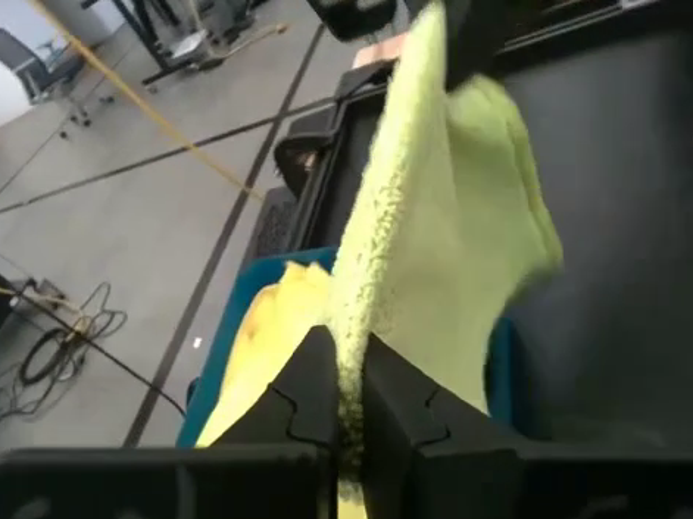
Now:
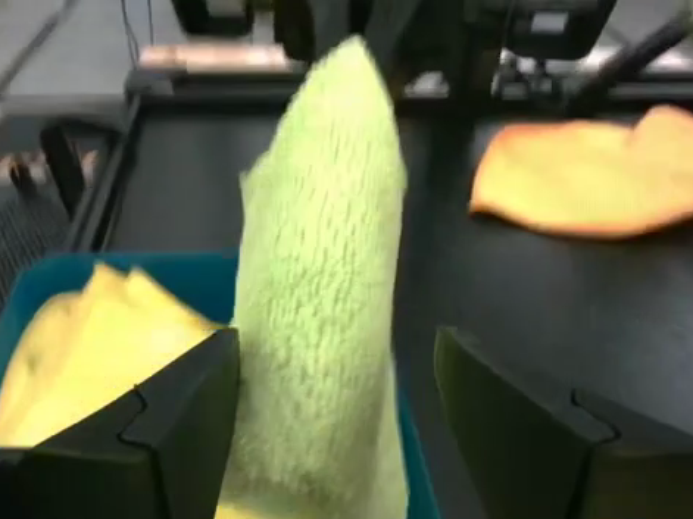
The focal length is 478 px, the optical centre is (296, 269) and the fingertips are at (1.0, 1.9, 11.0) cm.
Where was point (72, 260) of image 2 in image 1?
[271, 261]
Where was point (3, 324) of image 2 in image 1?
[228, 312]
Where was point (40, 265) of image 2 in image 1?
[252, 267]
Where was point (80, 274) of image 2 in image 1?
[278, 270]
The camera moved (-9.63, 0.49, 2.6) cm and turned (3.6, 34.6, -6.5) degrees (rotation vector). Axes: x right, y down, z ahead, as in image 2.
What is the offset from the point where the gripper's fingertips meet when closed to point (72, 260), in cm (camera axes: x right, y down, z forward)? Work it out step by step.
Same point in image 1: (271, 261)
Lens distortion: small
Without the rotation = (271, 261) rotated by (-3.6, -34.6, 6.5) degrees = (-72, 271)
Disparity in x = -72 - 72 = -144 px
Pixels from centre = -72 - 296 = -368 px
Depth = (focal length · move right - pixels from centre · move ahead) / disparity = (478 · (-9.63) - (-368) · 2.6) / (-144) = (-4603.14 - (-956.8)) / (-144) = -3646.34 / (-144) = 25.3 cm
Right of the camera = (x - centre x) · depth / focal length = (72 - 296) · 25.3 / 478 = -11.9 cm
Down from the camera = (y - centre y) · depth / focal length = (260 - 269) · 25.3 / 478 = -0.5 cm
Offset = (right, down, depth) - fingertips = (-11.9, -0.5, 25.3) - (1.0, 1.9, 11.0) = (-12.9, -2.4, 14.3) cm
Is that point where the fingertips would close? no
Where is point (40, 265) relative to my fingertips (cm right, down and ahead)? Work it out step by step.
Same point in image 1: (252, 267)
Lens distortion: small
Without the rotation = (252, 267) rotated by (-3.6, -34.6, 6.5) degrees = (-104, 275)
Disparity in x = -104 - 40 = -144 px
Pixels from centre = -104 - 296 = -400 px
Depth = (focal length · move right - pixels from centre · move ahead) / disparity = (478 · (-9.63) - (-400) · 2.6) / (-144) = (-4603.14 - (-1040)) / (-144) = -3563.14 / (-144) = 24.7 cm
Right of the camera ≈ -13.4 cm
Down from the camera ≈ -0.2 cm
Offset = (right, down, depth) - fingertips = (-13.4, -0.2, 24.7) - (1.0, 1.9, 11.0) = (-14.4, -2.1, 13.7) cm
Is that point where the fingertips would close? no
